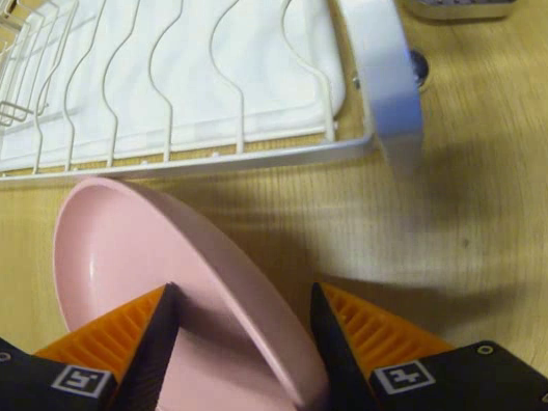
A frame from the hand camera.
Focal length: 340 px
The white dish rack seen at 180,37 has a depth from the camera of 0.191m.
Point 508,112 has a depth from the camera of 0.129m.
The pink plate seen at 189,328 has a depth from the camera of 0.148m.
